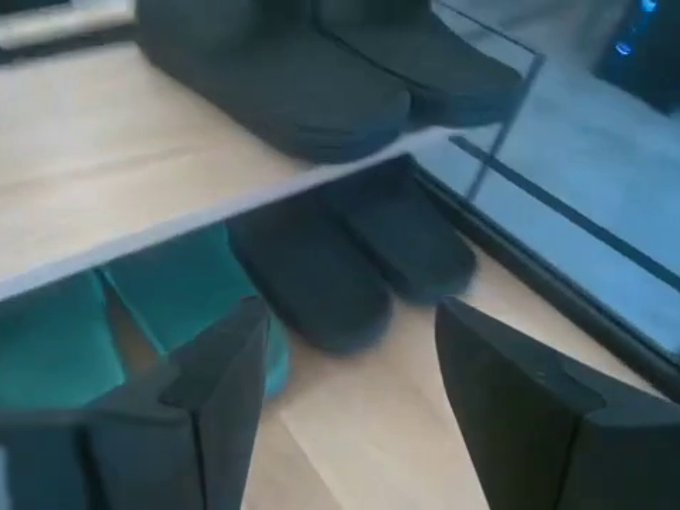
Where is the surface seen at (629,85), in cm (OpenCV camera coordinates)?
(151.6, -88.9, 252.1)

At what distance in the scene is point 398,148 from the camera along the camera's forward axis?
0.920ft

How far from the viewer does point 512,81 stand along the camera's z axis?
0.29 meters

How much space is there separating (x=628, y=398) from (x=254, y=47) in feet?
0.93

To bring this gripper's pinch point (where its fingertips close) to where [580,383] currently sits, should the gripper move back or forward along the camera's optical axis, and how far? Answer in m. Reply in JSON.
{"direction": "back", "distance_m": 0.038}

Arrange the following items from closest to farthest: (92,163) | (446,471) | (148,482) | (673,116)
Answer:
(148,482) → (92,163) → (446,471) → (673,116)

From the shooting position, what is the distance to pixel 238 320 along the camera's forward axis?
9.7cm

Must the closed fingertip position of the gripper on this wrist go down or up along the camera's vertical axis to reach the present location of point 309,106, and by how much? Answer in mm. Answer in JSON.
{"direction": "up", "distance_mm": 99}

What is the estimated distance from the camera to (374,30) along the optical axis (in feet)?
1.01

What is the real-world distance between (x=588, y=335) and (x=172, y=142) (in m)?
0.35

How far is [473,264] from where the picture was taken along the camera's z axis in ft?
1.22

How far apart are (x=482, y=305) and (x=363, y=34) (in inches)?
9.03

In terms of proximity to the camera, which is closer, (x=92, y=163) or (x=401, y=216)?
(x=92, y=163)

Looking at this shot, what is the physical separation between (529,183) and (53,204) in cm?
197.1

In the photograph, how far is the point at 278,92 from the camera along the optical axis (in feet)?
0.84

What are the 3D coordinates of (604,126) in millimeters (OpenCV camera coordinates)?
(1257, -613, 2288)

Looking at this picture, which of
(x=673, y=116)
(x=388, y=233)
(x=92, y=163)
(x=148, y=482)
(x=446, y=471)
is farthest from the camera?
(x=673, y=116)

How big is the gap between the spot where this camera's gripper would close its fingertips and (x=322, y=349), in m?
0.24

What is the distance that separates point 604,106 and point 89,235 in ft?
8.97

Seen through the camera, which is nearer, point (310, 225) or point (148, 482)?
point (148, 482)

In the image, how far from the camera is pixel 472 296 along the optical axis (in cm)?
39.5

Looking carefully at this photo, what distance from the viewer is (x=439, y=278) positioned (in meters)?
0.36

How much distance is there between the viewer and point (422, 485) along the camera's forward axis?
0.30 m

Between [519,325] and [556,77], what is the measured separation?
2578 mm

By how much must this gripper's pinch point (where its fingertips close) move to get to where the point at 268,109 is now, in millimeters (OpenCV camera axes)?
(-41, -97, 138)

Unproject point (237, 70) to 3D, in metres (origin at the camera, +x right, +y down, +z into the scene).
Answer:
(-0.060, -0.108, 0.267)
